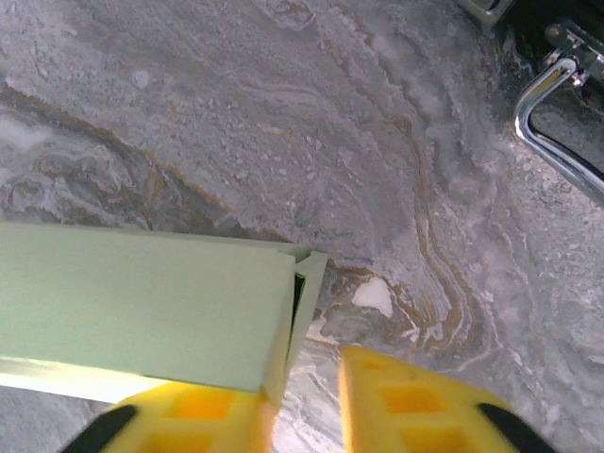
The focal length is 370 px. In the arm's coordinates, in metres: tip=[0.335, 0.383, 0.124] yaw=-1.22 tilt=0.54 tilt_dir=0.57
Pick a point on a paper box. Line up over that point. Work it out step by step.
Paper box: pixel (111, 313)
Going straight down, the gripper lands at: (331, 309)
Gap right in the picture ≈ -0.048 m
Gap up in the picture ≈ 0.014 m
Picture right, in the arm's axes = (cos(yaw), sin(yaw)) = (cos(-1.22), sin(-1.22)) = (0.344, -0.939)
Picture up, in the arm's axes = (-sin(yaw), cos(yaw)) = (0.939, 0.344)
Move = gap right × picture right + gap up × picture up = -0.048 × (0.344, -0.939) + 0.014 × (0.939, 0.344) = (-0.003, 0.050) m
New position = tip + move = (0.335, 0.383) + (-0.003, 0.050) = (0.332, 0.433) m
Length of the move = √((-0.003)² + 0.050²) = 0.050 m
Lined up already (within 0.02 m)? 0.050 ≥ 0.02, so no
